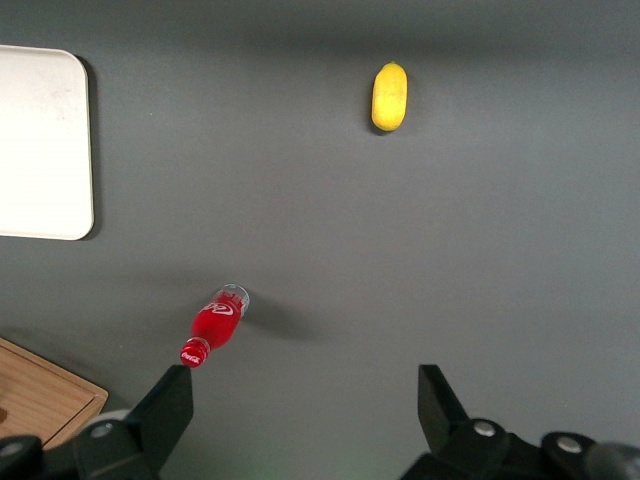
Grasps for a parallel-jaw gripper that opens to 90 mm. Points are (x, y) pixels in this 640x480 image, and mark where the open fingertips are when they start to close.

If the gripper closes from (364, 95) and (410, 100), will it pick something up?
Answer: Yes

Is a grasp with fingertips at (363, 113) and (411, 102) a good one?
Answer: Yes

